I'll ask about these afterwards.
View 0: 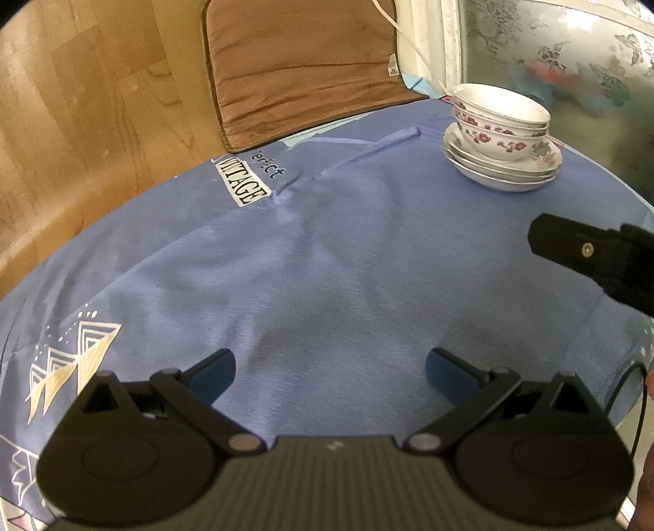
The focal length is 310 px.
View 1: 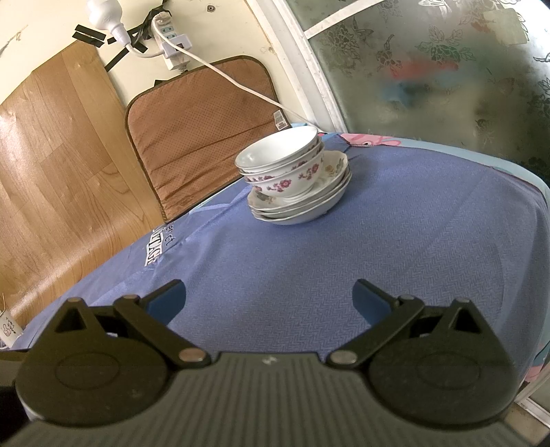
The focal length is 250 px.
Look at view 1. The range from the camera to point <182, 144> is 544 mm.
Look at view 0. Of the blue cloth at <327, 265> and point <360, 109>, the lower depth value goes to the blue cloth at <327, 265>.
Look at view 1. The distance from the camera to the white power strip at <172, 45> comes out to 418 mm.
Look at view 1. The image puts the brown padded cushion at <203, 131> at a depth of 552 mm.
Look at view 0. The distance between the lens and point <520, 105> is 215 mm.
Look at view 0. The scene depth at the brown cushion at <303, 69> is 428 mm.
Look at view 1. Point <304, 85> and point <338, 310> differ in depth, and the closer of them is point <338, 310>.
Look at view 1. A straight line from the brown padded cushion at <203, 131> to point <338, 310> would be 522 mm long.
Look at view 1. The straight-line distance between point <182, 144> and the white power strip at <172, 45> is 231 mm.
